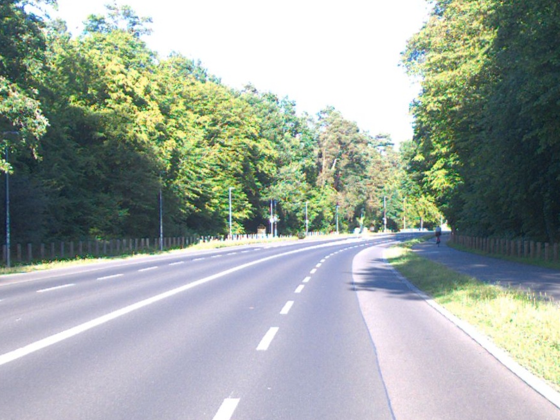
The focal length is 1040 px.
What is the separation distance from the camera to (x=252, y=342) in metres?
13.8

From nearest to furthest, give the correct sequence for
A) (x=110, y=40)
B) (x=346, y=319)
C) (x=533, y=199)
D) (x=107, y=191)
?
(x=346, y=319) < (x=533, y=199) < (x=107, y=191) < (x=110, y=40)

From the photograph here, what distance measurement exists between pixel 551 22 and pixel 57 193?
31.4 metres

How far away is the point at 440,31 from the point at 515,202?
1087 cm

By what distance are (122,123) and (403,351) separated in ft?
189

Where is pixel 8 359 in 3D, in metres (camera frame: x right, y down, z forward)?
(-3.10, 1.63, 12.08)

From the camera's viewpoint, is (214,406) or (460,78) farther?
(460,78)

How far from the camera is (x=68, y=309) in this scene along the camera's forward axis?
62.5ft

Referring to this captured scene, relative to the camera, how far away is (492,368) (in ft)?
37.7

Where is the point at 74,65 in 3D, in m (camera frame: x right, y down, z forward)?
(-14.03, -9.46, 72.78)

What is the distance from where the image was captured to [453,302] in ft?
68.5

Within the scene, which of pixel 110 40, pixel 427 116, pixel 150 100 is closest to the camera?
pixel 427 116

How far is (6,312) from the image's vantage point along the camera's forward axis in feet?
58.8

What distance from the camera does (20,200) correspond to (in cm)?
5020

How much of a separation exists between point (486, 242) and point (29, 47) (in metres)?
30.9

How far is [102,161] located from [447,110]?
957 inches

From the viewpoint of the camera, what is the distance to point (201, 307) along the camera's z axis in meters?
19.8

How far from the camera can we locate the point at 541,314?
16.7m

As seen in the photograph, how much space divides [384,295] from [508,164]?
23.9m

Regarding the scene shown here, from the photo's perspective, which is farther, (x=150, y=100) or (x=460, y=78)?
(x=150, y=100)

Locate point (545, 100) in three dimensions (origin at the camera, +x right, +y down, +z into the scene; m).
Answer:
(8.46, -3.34, 32.67)

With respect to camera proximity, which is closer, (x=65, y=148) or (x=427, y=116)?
(x=427, y=116)

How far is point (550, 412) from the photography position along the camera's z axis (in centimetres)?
863
